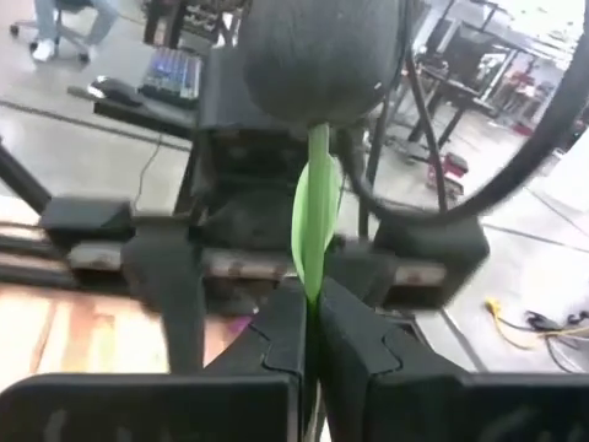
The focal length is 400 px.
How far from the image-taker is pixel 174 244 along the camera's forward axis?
0.16m

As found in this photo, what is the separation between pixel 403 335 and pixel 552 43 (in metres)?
5.58

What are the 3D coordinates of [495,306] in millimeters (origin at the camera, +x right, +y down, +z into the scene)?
(1331, 569, 2729)

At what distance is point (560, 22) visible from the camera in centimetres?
440.3

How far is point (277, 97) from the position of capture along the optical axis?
10.3 centimetres

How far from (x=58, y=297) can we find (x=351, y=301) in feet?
1.75

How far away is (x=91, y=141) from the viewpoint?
2449 mm

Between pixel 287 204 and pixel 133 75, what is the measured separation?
3.285 feet

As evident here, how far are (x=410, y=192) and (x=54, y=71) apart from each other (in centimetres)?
320.4

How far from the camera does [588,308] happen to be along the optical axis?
10.595 ft

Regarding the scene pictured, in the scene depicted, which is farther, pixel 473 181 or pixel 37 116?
pixel 473 181

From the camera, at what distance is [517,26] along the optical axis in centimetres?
442.4

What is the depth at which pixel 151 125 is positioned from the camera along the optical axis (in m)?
0.94

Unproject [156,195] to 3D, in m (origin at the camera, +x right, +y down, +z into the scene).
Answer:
(-0.808, -0.147, 2.278)

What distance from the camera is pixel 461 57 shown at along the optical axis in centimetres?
446.6

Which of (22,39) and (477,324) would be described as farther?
(22,39)

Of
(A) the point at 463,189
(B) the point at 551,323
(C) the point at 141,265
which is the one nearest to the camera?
(C) the point at 141,265
